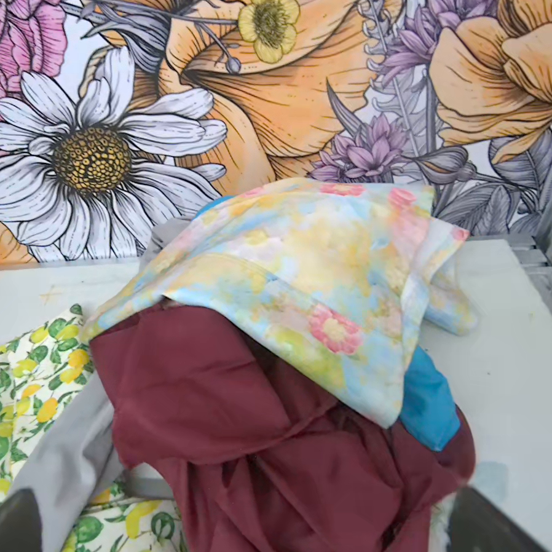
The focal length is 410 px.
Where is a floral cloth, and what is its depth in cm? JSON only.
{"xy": [303, 266], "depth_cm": 33.3}
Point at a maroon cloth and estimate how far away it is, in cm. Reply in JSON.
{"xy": [278, 458], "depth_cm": 27.5}
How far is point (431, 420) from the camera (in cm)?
30.7
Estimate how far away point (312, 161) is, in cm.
48.7
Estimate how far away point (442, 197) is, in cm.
51.1
